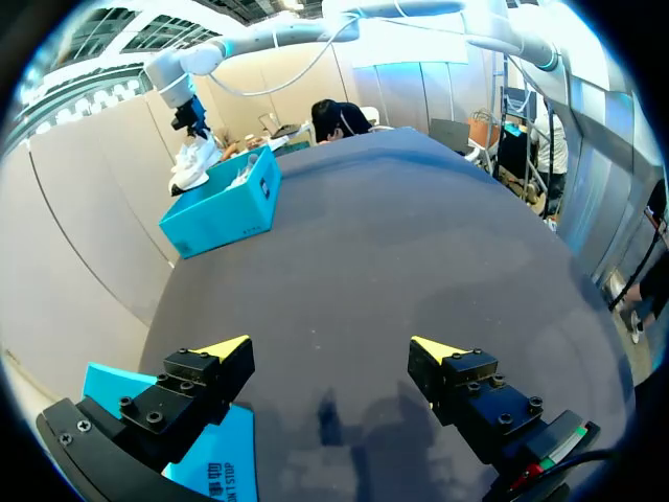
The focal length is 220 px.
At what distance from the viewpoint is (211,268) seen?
48.8cm

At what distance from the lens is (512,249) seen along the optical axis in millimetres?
311

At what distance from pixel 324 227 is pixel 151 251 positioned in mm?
1907

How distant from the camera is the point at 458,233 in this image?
0.376m

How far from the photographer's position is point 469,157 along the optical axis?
1.270 m

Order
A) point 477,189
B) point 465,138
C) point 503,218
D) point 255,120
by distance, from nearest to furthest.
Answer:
point 503,218
point 477,189
point 465,138
point 255,120

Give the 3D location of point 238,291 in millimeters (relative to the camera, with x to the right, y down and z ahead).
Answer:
(-185, 69, 408)

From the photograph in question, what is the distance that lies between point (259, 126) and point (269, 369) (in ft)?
8.559

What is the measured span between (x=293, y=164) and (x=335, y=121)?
0.780m

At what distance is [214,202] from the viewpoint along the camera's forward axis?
1.481ft

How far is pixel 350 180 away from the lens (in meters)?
0.626

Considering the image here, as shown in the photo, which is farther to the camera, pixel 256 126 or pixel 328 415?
pixel 256 126

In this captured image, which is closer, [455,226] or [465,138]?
[455,226]

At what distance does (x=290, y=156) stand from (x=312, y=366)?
37.43 inches

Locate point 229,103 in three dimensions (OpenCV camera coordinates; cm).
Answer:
(-119.9, -179.1, 191.6)

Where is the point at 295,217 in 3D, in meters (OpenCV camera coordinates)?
(-0.093, -0.100, 0.548)

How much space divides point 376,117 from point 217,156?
5.667 feet

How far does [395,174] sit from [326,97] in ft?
6.379

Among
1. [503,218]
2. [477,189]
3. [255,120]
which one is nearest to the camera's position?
[503,218]

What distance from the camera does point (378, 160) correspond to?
2.276 ft

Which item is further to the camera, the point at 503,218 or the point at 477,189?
the point at 477,189

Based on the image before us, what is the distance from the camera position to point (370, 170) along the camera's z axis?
644 mm

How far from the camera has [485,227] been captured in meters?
0.367
